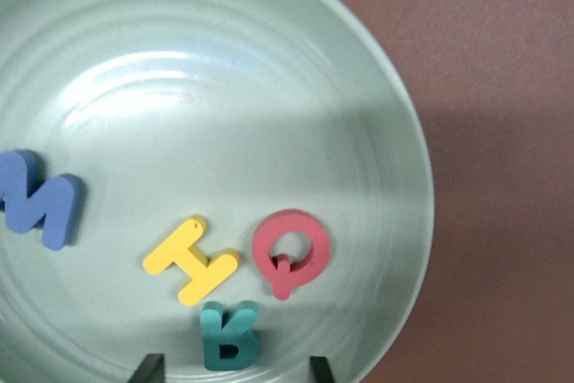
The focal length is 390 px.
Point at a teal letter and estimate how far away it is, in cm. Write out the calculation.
Pixel: (230, 335)
Edge pixels: (229, 313), (230, 371)
Apparent size = √((230 − 229)² + (371 − 313)²) = 58 px
True size ≈ 2.7 cm
Distance = focal length × true size / apparent size = 390 × 2.7 / 58 = 18.2 cm
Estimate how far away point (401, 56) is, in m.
0.146
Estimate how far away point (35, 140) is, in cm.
15.2
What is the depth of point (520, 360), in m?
0.193
